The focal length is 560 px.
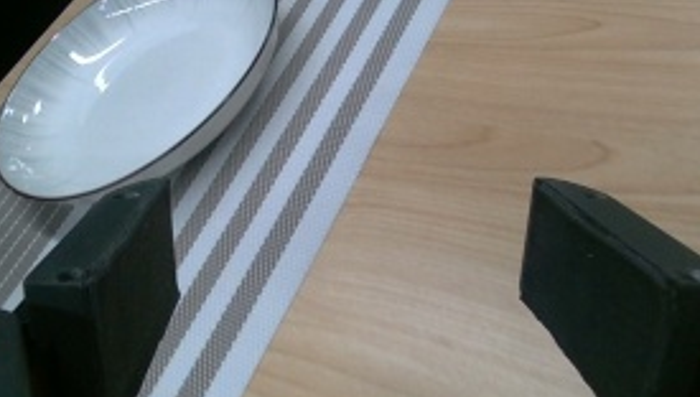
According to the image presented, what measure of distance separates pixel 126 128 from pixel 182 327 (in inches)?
5.47

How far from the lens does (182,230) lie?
24.8 centimetres

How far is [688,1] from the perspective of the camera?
0.732 feet

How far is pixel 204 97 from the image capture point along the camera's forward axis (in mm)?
295

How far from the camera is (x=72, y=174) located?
0.940 ft

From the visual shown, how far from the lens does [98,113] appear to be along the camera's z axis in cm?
31.9

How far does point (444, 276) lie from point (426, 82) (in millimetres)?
94

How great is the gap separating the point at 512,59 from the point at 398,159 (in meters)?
0.07

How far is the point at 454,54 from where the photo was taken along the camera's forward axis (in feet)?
0.82

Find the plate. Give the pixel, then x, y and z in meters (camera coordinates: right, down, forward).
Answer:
(136,72), at (-0.132, -0.078, 0.329)

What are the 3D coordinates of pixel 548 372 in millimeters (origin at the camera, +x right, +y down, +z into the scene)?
(57, 50, 167)

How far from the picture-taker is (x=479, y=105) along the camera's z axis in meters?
0.23

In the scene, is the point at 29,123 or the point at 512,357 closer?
the point at 512,357

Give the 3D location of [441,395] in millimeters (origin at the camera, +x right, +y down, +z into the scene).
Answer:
(27, 60, 173)

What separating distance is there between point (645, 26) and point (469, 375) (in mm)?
152

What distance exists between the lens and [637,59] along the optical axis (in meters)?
0.22

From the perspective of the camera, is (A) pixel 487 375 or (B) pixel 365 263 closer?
(A) pixel 487 375

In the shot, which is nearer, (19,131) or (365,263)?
(365,263)
